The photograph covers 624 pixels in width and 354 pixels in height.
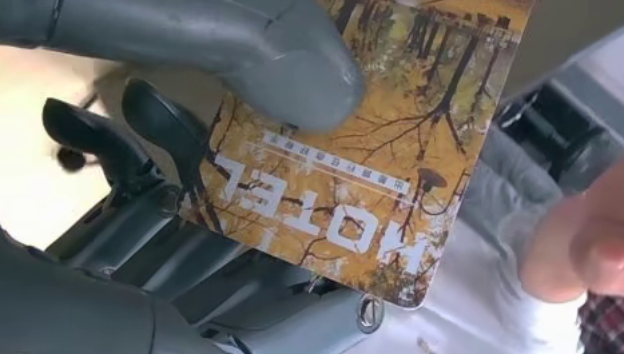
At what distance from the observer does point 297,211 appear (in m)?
0.131

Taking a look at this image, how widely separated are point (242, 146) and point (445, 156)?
0.046 metres

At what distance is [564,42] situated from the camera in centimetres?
31.1

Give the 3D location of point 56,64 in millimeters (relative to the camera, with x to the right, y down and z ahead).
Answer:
(-177, -78, 409)

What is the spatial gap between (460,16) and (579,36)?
22.1 cm

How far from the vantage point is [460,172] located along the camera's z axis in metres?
0.127

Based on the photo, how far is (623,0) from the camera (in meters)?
0.329

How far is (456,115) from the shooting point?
0.127m

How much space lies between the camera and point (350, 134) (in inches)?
5.09

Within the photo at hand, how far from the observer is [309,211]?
0.131 meters

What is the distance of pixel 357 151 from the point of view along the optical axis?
0.424ft

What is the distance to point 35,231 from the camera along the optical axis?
0.514 metres

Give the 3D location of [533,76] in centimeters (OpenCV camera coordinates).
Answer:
(11.5, -5.2, 29.4)

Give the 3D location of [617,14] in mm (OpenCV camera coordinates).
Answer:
(175, -93, 321)

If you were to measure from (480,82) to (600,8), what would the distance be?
25.2cm

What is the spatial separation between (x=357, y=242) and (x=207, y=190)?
0.036 metres
